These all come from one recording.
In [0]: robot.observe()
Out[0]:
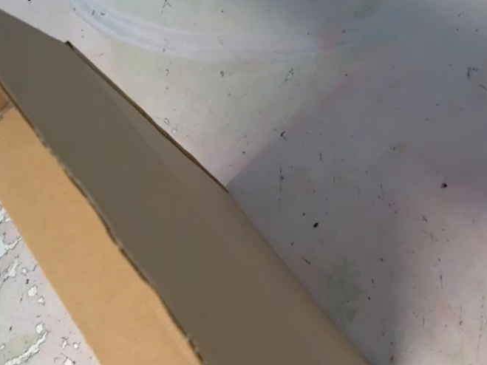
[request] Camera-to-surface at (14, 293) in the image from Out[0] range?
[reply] 36.6 centimetres
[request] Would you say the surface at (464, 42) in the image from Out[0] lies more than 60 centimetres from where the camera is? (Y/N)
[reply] N
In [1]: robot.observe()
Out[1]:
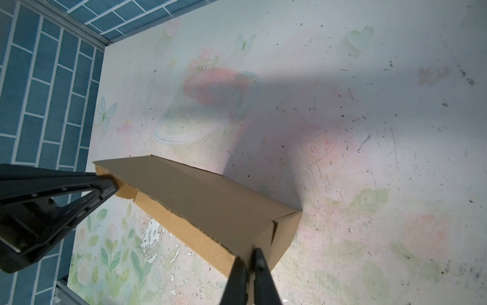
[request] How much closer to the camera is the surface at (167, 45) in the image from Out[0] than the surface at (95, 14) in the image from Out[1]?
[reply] 13.0 centimetres
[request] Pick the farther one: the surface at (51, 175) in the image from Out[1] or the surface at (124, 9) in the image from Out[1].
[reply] The surface at (124, 9) in the image from Out[1]
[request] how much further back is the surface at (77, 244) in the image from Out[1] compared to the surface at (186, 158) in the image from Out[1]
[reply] 14.2 centimetres
